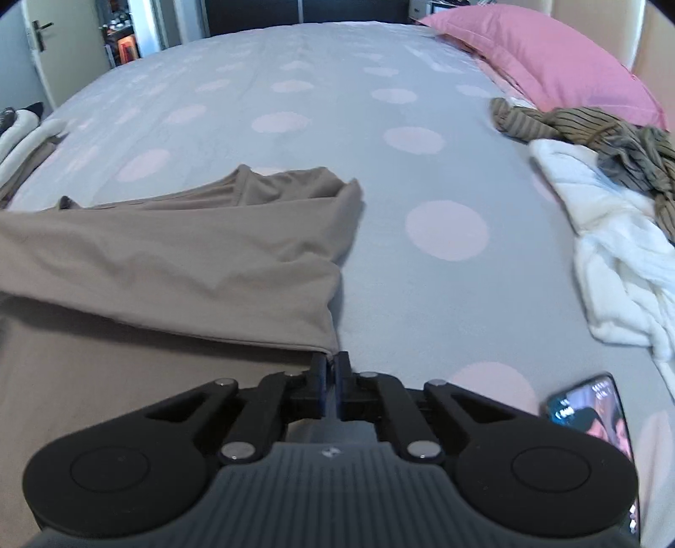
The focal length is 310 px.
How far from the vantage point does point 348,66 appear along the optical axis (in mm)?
537

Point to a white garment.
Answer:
(620,253)

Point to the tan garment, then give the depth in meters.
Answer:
(169, 253), 0.193 meters

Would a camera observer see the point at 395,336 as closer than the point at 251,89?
Yes

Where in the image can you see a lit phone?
[591, 413]

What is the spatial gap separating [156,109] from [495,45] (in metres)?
0.79

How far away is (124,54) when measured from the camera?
2423 millimetres

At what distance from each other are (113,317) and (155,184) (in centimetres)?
19.7

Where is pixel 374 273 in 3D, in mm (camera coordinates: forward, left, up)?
(221, -30, 7)

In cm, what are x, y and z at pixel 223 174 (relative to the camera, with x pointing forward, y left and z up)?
(30.2, 11.1, 11.3)

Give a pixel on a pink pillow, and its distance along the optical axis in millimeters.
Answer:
[549, 55], 423 millimeters

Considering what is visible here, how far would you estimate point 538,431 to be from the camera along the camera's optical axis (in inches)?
2.16

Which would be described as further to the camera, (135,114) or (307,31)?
(307,31)

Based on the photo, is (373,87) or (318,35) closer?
(373,87)

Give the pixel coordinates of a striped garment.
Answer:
[591,131]

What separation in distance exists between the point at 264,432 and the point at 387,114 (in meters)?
0.42

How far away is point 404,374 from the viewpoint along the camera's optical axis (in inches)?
6.97

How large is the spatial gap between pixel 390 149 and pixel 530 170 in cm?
17.6

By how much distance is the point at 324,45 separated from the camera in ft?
2.23

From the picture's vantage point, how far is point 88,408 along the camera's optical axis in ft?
0.52

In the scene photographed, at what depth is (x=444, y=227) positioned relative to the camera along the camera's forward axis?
248mm

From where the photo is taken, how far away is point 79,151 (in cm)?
39.5
